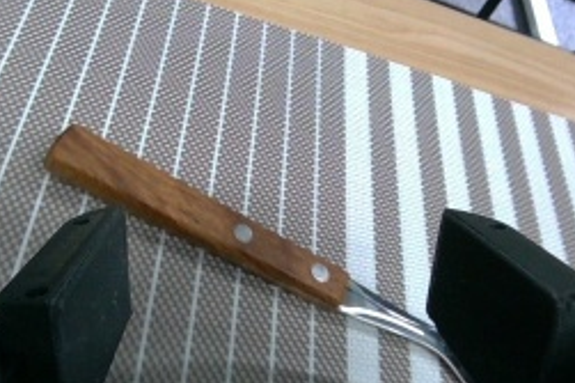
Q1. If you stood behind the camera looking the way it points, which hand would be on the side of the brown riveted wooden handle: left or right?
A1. Left.

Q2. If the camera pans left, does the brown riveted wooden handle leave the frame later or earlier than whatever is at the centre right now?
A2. Later.

